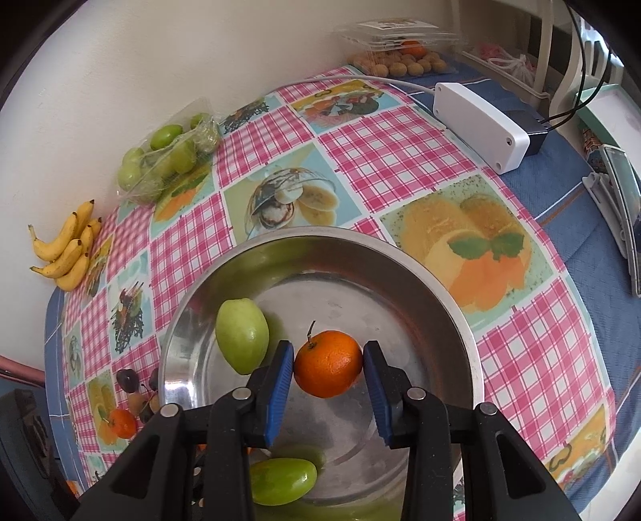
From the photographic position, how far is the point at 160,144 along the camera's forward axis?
0.845 feet

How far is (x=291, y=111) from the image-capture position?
284mm

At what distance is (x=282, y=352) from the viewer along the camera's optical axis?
0.335 ft

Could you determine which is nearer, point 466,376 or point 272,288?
point 466,376

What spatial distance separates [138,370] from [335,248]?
261 millimetres

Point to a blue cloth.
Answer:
[593,249]

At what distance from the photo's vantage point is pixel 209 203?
9.94 inches

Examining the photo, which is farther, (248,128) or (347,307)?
(248,128)

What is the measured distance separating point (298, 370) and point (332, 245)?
0.09 metres

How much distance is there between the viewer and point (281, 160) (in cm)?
24.4

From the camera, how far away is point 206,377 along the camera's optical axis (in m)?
0.18

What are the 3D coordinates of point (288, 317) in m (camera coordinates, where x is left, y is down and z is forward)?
(0.028, 0.027, 0.185)

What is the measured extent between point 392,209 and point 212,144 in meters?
0.26

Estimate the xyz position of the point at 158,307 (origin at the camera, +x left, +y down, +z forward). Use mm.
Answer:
(185, 28, 229)

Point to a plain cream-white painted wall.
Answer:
[168, 60]

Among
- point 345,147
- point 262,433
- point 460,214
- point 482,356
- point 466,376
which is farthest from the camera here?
point 345,147

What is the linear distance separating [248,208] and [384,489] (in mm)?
274

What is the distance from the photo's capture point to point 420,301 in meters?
0.14

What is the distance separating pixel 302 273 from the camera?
18.8 centimetres
